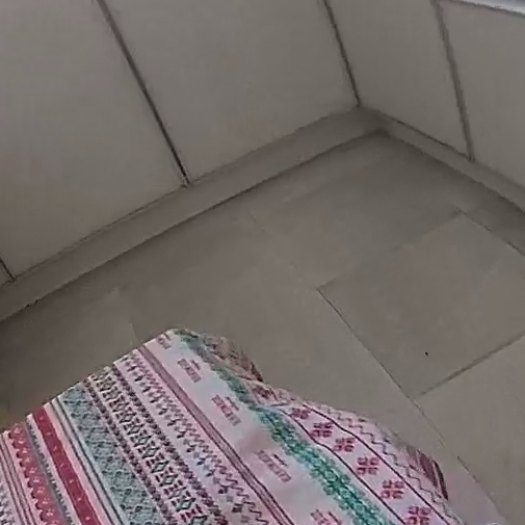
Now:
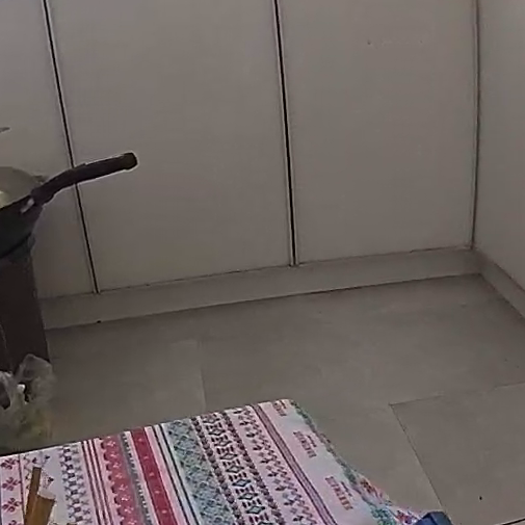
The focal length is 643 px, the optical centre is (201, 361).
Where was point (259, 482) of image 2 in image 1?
[151, 424]
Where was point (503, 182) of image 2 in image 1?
[362, 33]
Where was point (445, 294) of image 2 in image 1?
[347, 160]
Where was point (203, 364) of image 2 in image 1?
[130, 311]
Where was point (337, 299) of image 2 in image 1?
[243, 202]
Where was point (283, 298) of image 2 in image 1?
[191, 220]
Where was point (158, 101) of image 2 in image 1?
out of view
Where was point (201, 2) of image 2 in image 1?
out of view
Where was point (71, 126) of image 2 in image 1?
out of view
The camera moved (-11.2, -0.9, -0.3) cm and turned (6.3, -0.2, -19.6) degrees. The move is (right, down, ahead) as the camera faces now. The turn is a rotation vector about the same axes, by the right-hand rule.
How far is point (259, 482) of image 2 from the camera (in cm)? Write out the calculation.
Same point in image 1: (151, 424)
Lens distortion: small
With the camera's turn undone = (151, 424) rotated by (-6.3, 0.2, 19.6) degrees = (122, 474)
Parallax in x = 122 - 259 = -137 px
Pixels from centre = 122 - 201 = -79 px
Depth = (focal length * move right - pixels from centre * move ahead) / parallax = (643 * (-11.2) - (-79) * (-0.3)) / (-137) = (-7201.6 - 23.7) / (-137) = -7225.3 / (-137) = 52.7 cm
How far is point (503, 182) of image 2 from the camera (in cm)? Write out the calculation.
Same point in image 1: (362, 33)
Lens distortion: too large to triangulate
Depth by eye ~ 110.6 cm
